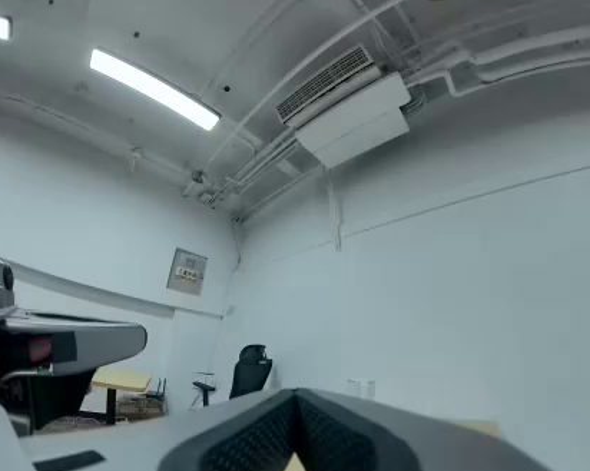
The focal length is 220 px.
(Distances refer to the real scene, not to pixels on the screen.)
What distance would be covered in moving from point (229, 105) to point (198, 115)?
56.4 cm

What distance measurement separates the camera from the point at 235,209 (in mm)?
3127

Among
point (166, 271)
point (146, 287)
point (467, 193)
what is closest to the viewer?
point (467, 193)

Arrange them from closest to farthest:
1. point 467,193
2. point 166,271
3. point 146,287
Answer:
1. point 467,193
2. point 146,287
3. point 166,271

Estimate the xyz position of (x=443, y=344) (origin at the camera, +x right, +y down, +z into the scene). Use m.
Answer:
(0.864, 0.584, 0.991)

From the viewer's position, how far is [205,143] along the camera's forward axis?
2.368 m

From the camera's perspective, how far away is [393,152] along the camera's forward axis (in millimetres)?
1867

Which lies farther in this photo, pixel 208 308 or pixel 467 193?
pixel 208 308

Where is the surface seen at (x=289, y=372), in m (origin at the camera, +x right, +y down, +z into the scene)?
(-0.046, 1.192, 1.640)

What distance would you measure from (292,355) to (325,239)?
1096mm

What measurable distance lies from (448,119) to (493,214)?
97.3cm

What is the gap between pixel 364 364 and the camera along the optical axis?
1252mm

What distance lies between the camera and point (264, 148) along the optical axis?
7.495 feet

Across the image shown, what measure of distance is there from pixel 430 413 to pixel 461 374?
0.291 meters

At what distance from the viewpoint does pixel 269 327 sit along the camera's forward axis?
2.052 metres

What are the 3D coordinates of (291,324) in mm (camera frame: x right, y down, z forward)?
(-34, 808, 1866)

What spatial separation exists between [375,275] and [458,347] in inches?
28.76

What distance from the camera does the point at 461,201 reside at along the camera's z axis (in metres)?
1.264

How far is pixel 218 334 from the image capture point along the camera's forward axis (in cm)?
245.9

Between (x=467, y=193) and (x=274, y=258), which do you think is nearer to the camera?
(x=467, y=193)

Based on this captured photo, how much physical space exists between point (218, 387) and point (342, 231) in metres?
2.250

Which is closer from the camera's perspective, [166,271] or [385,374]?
[385,374]

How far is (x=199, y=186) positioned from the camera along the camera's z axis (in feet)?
8.985
